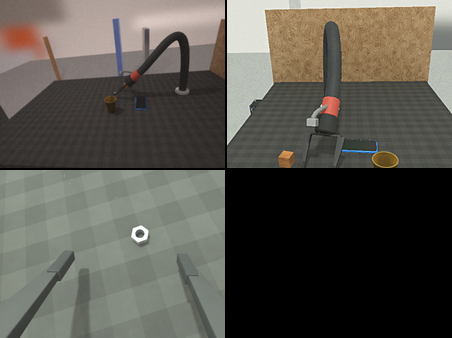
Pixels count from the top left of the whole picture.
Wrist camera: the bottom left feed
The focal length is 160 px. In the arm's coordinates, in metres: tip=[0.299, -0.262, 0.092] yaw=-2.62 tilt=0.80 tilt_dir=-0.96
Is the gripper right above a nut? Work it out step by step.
Nut: pixel (139, 230)
Where the gripper would land, going straight down: (128, 261)
Offset right in the picture ≈ 0.011 m
Offset up in the picture ≈ 0.032 m
Picture right, in the arm's axes = (cos(yaw), sin(yaw)) = (cos(-2.62), sin(-2.62)) = (-0.867, -0.498)
Picture up, in the arm's axes = (-sin(yaw), cos(yaw)) = (0.498, -0.867)
Move = offset right * picture right + offset up * picture up = 0.011 * (-0.867, -0.498) + 0.032 * (0.498, -0.867) = (0.006, -0.033) m
Goal = tip + move = (0.299, -0.262) + (0.006, -0.033) = (0.305, -0.295) m
Length of the move = sqrt(0.006^2 + (-0.033)^2) = 0.034 m
Lined up (within 0.02 m)? 0.034 >= 0.02, so no
